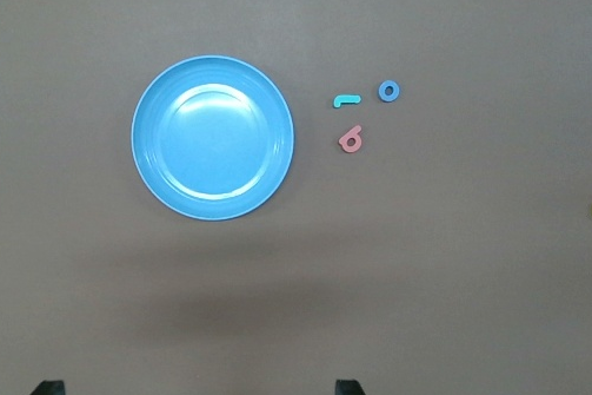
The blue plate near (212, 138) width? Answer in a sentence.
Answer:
I'd put it at 196mm.
